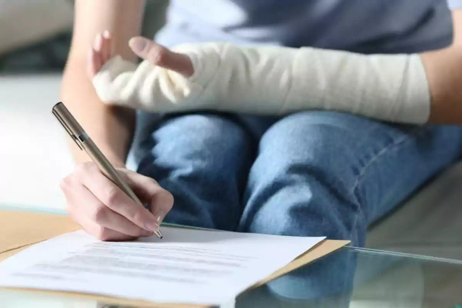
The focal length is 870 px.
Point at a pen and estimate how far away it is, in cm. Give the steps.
Pixel: (92, 150)
Endpoints: (54, 105), (161, 237)
Span in the image = √((161 − 54)² + (237 − 105)²) = 170 px
True span ≈ 13.2 cm
Depth = focal length × true span ÷ span in the image = 870 × 13.2 ÷ 170 = 67.6 cm
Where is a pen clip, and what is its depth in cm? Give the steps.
Pixel: (67, 129)
Endpoints: (52, 110), (82, 149)
Span in the image = √((82 − 52)² + (149 − 110)²) = 49 px
True span ≈ 3.9 cm
Depth = focal length × true span ÷ span in the image = 870 × 3.9 ÷ 49 = 69.2 cm
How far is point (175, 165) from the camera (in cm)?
77.1
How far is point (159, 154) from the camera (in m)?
0.80
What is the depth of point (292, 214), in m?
0.70
